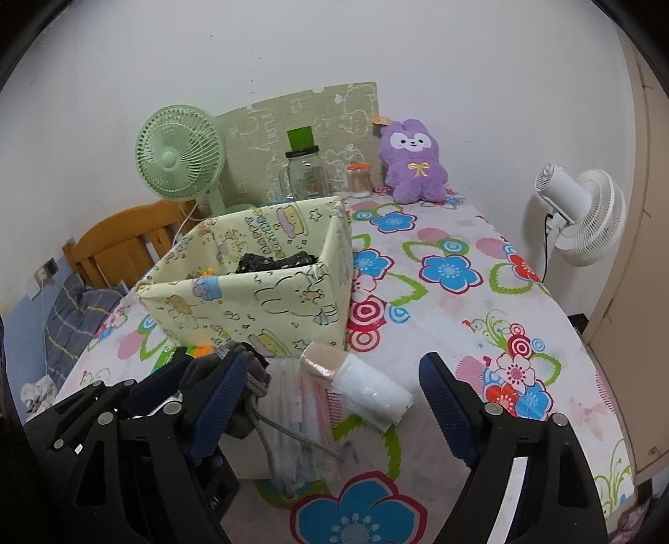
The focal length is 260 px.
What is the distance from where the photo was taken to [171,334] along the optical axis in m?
0.229

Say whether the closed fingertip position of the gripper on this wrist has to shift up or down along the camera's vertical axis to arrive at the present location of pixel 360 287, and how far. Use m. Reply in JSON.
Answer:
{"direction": "up", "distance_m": 0.036}

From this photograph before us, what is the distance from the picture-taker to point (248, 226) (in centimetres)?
31.1

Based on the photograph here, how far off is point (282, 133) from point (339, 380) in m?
0.612

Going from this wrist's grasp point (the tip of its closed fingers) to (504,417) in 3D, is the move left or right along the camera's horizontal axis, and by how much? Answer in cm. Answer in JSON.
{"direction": "right", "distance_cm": 5.5}

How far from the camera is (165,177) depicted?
1.351 ft

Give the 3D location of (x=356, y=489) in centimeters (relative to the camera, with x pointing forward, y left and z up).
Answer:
(13.0, -1.6, -13.3)

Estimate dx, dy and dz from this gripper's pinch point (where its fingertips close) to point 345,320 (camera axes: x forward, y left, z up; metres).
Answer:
(0.100, -0.010, 0.006)

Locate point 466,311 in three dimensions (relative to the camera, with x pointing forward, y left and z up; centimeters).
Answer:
(24.0, -13.7, -2.6)

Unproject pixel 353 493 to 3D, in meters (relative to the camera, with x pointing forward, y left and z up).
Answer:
(0.128, -0.014, -0.135)

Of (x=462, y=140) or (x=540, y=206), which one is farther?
(x=540, y=206)

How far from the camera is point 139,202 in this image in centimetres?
66.7

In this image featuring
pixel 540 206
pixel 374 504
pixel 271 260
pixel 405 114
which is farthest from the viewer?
pixel 540 206

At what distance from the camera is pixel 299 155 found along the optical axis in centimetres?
46.7

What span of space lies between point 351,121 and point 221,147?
31.7 cm

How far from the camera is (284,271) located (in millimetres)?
172

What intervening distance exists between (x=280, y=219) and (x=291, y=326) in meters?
0.155

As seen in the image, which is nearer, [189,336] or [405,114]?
[189,336]

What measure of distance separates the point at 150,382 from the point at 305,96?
649 mm

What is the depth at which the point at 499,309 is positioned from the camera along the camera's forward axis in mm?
231

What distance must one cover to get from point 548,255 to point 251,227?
72.8cm

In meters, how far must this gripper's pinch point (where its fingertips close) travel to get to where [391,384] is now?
0.069

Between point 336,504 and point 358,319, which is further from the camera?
point 358,319

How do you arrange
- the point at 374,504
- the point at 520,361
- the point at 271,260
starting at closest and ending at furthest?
1. the point at 374,504
2. the point at 520,361
3. the point at 271,260

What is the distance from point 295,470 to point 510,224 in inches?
32.61

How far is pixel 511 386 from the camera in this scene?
16.2cm

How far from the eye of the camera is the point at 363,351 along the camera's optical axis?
0.745 feet
